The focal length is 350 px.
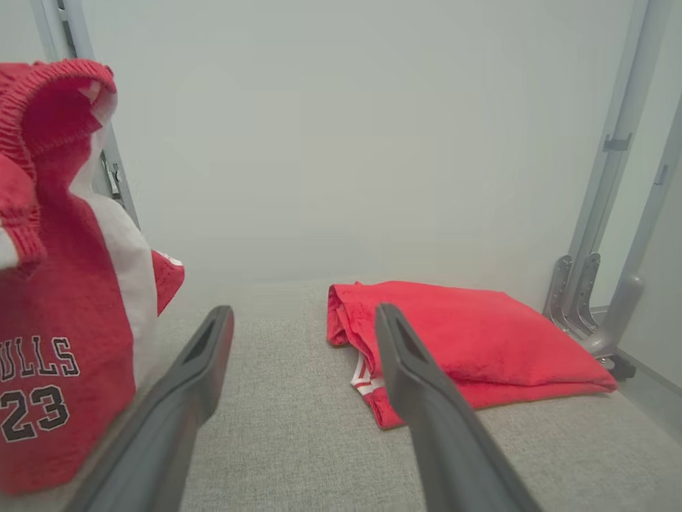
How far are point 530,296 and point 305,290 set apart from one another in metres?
0.673

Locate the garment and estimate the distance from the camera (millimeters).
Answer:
[30,355], 163 millimeters

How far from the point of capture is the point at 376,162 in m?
0.719

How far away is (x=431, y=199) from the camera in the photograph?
0.764m

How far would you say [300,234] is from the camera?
0.749 m

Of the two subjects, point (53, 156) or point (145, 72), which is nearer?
point (53, 156)

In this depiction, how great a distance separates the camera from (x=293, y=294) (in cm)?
43.2

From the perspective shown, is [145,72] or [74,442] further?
[145,72]

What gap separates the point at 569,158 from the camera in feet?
2.540

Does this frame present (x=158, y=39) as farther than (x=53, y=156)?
Yes

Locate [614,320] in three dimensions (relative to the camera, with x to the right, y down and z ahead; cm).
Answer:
(57.0, 13.6, 77.6)

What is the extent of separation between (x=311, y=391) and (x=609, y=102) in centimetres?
82.4

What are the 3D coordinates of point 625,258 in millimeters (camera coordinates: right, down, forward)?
(583, 7, 776)

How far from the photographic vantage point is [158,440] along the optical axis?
0.057m

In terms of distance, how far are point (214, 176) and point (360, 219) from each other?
12.21 inches

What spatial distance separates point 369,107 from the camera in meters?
0.680

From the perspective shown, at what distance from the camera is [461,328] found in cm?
30.4

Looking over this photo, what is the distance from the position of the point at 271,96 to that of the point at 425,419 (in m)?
0.674
